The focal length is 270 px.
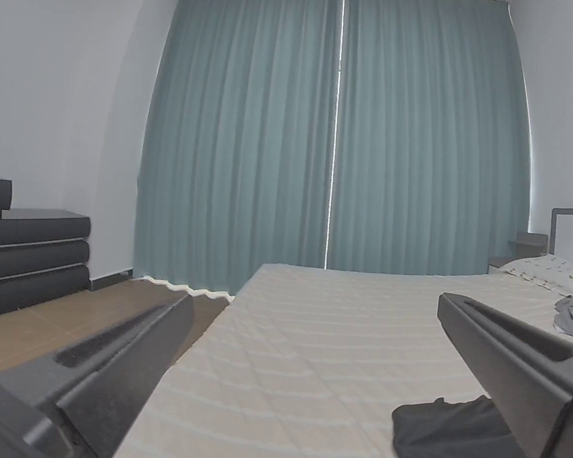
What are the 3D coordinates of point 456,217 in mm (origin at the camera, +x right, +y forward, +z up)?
(1286, 1808, 42)

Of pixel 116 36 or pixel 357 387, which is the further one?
pixel 116 36

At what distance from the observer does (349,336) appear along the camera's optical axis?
0.823 metres

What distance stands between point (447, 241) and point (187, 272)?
207.2 centimetres

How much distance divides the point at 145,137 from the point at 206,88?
2.280 feet

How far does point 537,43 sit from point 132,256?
12.803 ft

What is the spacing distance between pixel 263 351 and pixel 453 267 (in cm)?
175.4

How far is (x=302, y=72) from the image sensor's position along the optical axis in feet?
6.077

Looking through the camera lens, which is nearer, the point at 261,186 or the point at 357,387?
the point at 357,387

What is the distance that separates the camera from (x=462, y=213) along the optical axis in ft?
5.904

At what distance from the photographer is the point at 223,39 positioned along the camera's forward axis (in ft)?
6.316

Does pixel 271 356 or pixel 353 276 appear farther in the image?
pixel 353 276

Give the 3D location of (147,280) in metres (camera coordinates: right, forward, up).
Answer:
(-1.224, 2.288, -0.486)

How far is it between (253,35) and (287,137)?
986 millimetres

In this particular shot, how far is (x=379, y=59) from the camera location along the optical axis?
1.744m

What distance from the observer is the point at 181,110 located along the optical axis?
2043 mm

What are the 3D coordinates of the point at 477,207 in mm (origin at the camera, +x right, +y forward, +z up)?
(1473, 1772, 111)

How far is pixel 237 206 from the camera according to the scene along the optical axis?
2.054 meters

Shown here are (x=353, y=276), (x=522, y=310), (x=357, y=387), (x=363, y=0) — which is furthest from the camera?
(x=363, y=0)

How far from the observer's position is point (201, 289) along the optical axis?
2208 mm

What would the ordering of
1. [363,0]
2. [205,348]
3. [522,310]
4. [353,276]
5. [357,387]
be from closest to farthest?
1. [357,387]
2. [205,348]
3. [522,310]
4. [353,276]
5. [363,0]

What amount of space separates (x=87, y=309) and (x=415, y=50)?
9.976ft

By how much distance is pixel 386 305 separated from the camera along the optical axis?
109.0 cm
